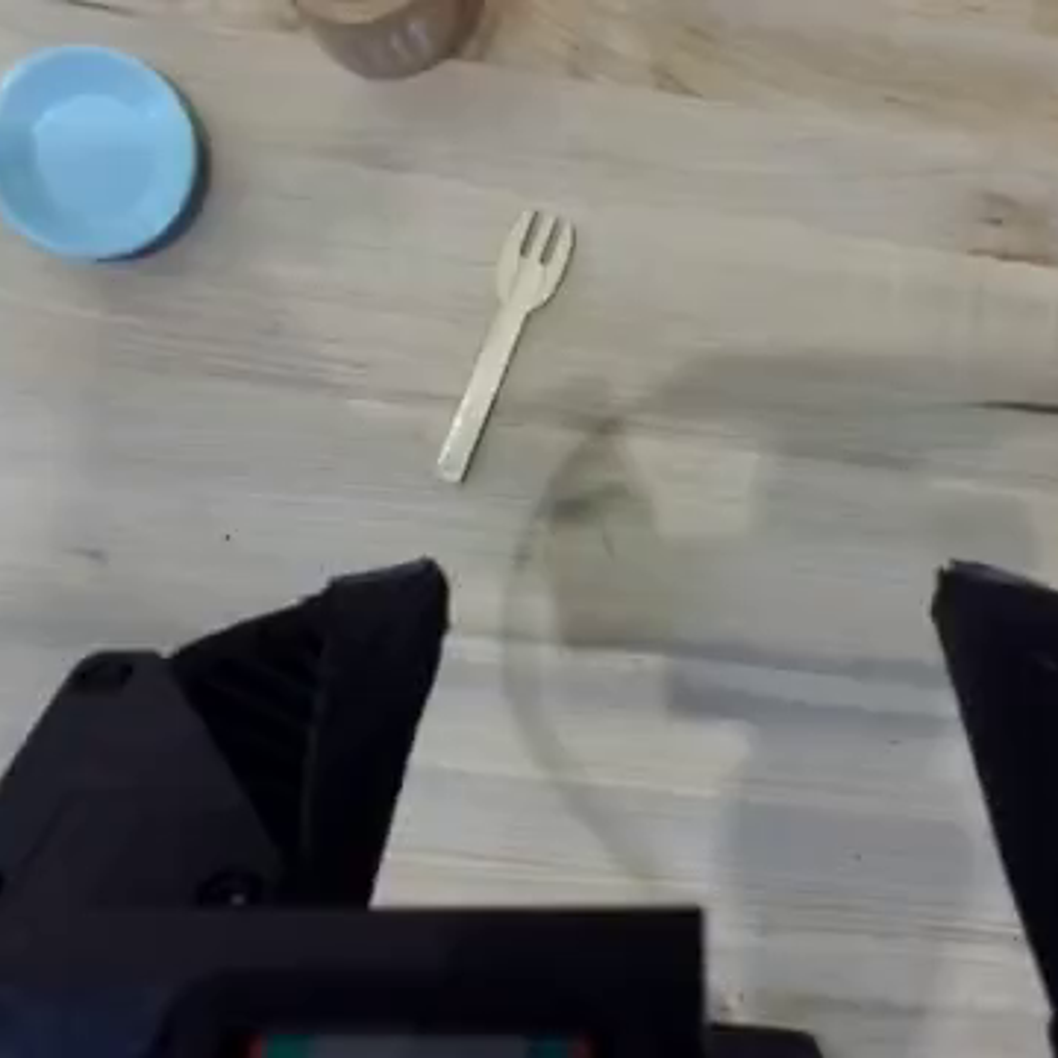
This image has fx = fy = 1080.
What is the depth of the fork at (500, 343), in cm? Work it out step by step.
Actual size ≈ 11.3 cm
Opposite edges: (447, 477), (553, 212)
Apparent size = √((553 - 447)² + (477 - 212)²) = 285 px
Distance = focal length × actual size / apparent size = 1080 × 11.3 / 285 = 42.8 cm
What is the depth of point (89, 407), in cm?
42.3
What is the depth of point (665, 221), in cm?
43.0
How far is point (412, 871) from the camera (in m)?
0.45
